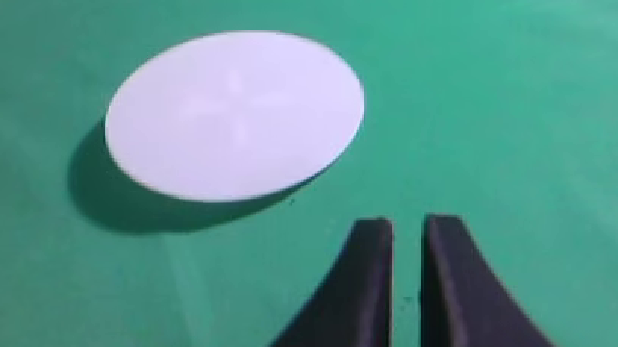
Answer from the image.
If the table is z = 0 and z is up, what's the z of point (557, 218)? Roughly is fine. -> 0.00 meters.
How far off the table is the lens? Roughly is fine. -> 0.23 meters.
